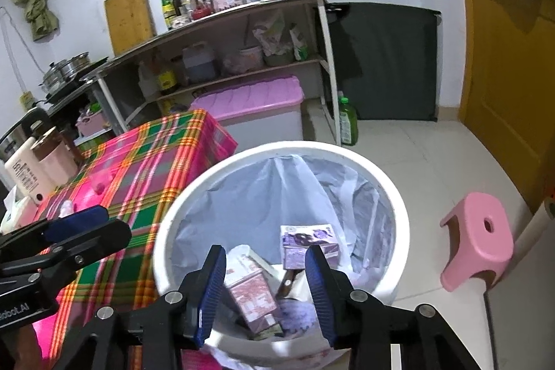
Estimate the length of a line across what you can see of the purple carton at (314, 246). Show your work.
Physical span ≈ 7.0 cm
Edges: (281, 248), (339, 246)
Span in the image = √((339 - 281)² + (248 - 246)²) = 58 px
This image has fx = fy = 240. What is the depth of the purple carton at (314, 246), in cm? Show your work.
Distance from the camera = focal length × physical span / span in the image = 240 × 7.0 / 58 = 29.0 cm
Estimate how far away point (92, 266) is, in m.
0.226
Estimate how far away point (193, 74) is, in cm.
108.4
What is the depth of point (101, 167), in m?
0.421
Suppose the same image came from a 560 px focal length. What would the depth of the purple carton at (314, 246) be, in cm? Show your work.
Distance from the camera = focal length × physical span / span in the image = 560 × 7.0 / 58 = 67.6 cm
